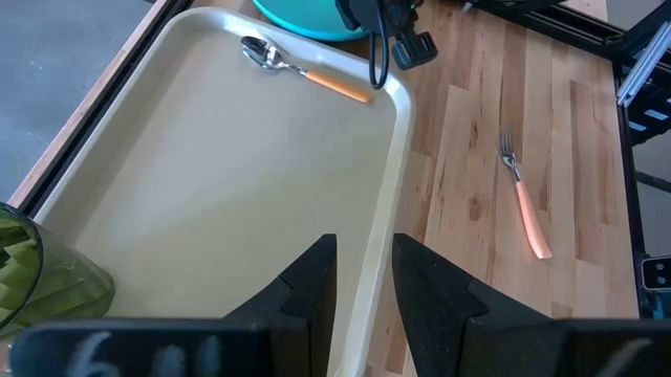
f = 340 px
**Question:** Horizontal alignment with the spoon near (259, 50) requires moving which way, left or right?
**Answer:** left

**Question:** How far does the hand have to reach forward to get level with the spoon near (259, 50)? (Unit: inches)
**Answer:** about 15.7 in

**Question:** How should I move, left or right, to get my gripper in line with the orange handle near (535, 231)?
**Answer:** right

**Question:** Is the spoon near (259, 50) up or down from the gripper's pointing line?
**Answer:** up

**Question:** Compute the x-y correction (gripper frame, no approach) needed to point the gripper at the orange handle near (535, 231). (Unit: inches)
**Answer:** right 10.2 in / down 6.1 in

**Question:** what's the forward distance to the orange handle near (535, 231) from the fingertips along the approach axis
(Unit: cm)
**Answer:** about 32.0 cm

